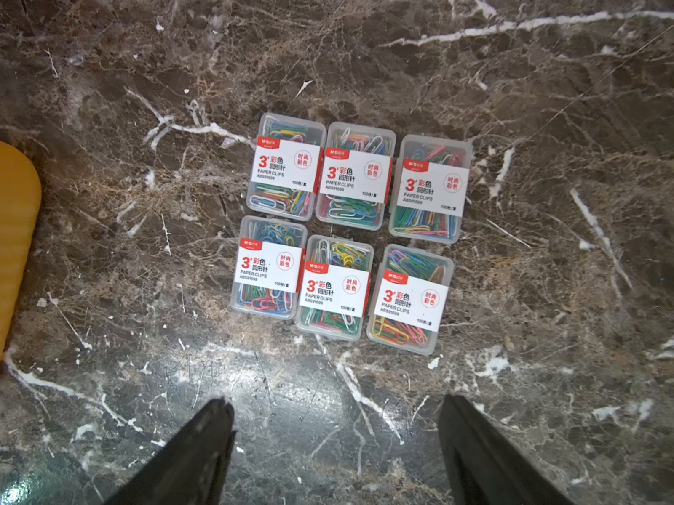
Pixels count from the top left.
1. Tell me how far into the scene the spot at (225, 283) sits, measured from the camera.
24 cm
2. How far does the camera sit from the spot at (108, 83)?
25 cm
3. in the picture how much farther away the spot at (85, 91) is than the spot at (492, 450)
18 cm
4. How far into the scene is the spot at (22, 368), counting from the camera?
26 cm
5. Let me know the depth of the spot at (186, 372).
25 cm
6. Depth of the spot at (628, 303) from the viewer?
22 cm
